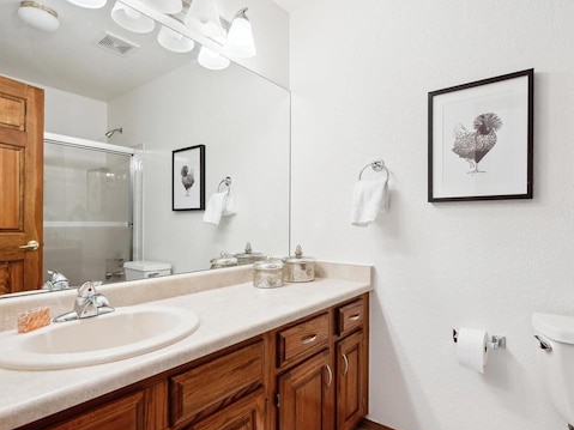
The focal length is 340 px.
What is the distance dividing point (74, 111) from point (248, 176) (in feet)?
2.84

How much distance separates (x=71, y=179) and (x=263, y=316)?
0.85 m

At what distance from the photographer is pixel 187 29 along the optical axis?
166cm

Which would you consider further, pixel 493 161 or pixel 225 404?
pixel 493 161

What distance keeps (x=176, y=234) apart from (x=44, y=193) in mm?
522

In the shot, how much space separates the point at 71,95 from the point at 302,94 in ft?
3.94

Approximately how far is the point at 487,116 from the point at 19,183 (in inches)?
69.5

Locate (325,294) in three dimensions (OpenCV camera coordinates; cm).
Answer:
(18, 36, 152)

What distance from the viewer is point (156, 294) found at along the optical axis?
1.48 m

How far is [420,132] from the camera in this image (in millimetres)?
1589

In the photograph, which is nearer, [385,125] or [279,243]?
[385,125]

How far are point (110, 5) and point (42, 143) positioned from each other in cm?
62

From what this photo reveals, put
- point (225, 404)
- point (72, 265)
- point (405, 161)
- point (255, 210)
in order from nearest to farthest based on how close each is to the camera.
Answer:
1. point (225, 404)
2. point (72, 265)
3. point (405, 161)
4. point (255, 210)

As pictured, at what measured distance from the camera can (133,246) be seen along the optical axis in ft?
4.85

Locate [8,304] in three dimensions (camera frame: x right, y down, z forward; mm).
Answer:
(-845, 278, 1140)

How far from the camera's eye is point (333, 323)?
1.50m

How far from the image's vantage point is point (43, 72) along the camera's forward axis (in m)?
1.26

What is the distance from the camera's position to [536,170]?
1.27m

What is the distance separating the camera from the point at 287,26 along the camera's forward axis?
2138 millimetres

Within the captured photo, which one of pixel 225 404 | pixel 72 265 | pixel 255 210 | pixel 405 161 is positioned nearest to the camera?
pixel 225 404

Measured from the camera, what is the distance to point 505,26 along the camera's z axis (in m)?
1.35

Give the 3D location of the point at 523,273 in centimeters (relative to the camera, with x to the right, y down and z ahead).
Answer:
(99, 25, 130)

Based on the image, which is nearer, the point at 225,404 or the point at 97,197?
the point at 225,404
